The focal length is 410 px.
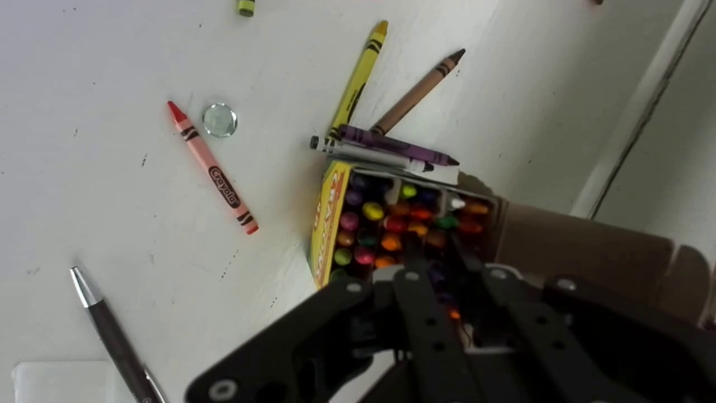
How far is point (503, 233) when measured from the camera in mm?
161

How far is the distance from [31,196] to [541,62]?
1.093ft

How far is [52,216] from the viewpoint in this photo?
0.779 feet

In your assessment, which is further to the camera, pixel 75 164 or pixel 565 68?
pixel 565 68

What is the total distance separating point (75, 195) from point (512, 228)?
0.781ft

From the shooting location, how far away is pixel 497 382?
0.284 ft

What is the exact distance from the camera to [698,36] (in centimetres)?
31.5

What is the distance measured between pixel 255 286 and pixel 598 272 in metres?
0.204

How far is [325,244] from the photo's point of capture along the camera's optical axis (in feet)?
0.708

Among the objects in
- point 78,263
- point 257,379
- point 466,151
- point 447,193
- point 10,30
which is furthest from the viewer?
point 466,151

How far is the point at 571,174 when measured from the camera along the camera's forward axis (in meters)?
0.314

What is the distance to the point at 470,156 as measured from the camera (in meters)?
0.292

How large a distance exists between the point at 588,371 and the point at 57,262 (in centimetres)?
27.6

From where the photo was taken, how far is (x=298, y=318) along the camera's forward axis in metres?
0.103

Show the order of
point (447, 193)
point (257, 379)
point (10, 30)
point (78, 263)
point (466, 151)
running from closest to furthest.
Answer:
point (257, 379) → point (447, 193) → point (10, 30) → point (78, 263) → point (466, 151)

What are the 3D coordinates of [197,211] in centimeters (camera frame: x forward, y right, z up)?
(25.5, -10.1, -0.4)

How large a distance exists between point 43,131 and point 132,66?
61 mm

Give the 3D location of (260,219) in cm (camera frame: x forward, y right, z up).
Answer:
(26.5, -6.5, -0.9)

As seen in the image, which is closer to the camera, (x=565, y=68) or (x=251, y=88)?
(x=251, y=88)

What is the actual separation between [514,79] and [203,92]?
20.7cm

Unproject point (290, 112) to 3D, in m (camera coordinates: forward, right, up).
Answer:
(0.256, -0.044, 0.058)

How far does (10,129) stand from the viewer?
0.738 ft

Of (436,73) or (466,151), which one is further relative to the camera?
(466,151)
